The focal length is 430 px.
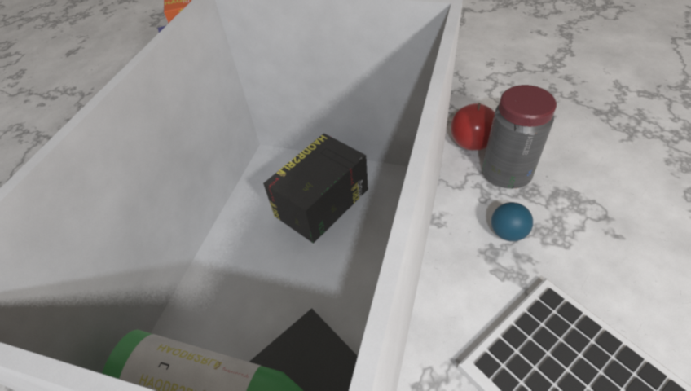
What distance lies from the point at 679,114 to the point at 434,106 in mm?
490

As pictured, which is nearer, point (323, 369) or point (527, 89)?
point (323, 369)

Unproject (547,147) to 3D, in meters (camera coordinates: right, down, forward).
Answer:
(0.264, -0.063, 0.569)

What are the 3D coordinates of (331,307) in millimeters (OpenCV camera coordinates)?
(-15, 114, 443)

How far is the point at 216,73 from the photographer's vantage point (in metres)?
0.478

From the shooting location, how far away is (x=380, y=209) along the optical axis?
0.519 meters

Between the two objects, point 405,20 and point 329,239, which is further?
point 329,239

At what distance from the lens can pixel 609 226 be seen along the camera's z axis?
48.3 centimetres

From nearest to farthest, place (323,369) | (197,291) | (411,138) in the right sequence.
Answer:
(323,369), (197,291), (411,138)

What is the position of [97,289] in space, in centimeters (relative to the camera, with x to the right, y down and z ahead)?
(-20.6, 7.8, 36.1)

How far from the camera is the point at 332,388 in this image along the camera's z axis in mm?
383

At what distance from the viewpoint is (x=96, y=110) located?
33.1cm

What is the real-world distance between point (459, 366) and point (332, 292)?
0.471ft

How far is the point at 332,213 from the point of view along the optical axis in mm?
495

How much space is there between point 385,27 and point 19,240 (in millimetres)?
348

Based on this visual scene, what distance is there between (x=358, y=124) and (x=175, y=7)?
23.9 centimetres

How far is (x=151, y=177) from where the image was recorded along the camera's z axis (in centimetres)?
40.3

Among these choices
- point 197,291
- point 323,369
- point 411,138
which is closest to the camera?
point 323,369

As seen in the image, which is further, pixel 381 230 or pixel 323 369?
pixel 381 230

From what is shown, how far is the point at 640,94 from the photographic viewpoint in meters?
0.621

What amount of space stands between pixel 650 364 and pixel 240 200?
1.478ft

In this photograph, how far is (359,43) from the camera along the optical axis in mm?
445

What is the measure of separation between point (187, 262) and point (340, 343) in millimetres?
197
